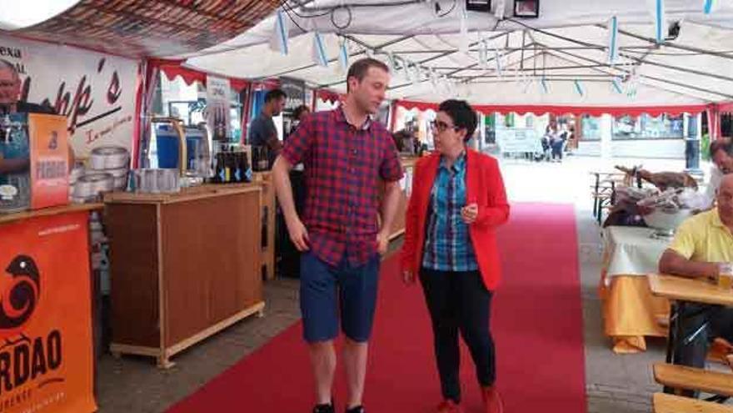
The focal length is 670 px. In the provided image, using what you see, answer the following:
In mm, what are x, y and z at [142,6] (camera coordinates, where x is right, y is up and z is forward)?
(-1219, 1086, 3639)

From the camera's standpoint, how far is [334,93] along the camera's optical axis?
1098 centimetres

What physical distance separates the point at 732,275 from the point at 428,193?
4.14 ft

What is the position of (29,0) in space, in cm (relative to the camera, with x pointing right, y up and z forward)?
(-180, 110, 359)

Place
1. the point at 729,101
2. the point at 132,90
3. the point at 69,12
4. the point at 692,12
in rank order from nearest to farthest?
the point at 69,12
the point at 692,12
the point at 132,90
the point at 729,101

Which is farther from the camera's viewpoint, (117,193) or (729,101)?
(729,101)

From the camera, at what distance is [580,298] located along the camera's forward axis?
17.7ft

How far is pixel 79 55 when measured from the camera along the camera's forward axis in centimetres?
479

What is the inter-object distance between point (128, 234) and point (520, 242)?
5428 mm

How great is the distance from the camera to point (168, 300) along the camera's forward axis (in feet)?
12.3

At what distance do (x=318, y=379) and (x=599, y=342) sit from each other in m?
2.24

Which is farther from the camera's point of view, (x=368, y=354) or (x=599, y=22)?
(x=599, y=22)

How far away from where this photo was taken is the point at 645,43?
7785 mm

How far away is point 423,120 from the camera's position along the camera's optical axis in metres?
17.5

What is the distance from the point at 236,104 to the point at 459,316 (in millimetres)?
6495

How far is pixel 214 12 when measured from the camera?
4039mm

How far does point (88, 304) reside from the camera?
301 centimetres

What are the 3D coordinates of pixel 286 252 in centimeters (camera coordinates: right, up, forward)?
(-74, -42, 615)

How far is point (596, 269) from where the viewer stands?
6.52 metres

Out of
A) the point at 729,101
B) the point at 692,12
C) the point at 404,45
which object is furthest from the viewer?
the point at 729,101

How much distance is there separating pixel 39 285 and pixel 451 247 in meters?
1.70

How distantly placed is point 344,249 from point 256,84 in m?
6.48

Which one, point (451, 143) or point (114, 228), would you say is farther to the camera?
point (114, 228)
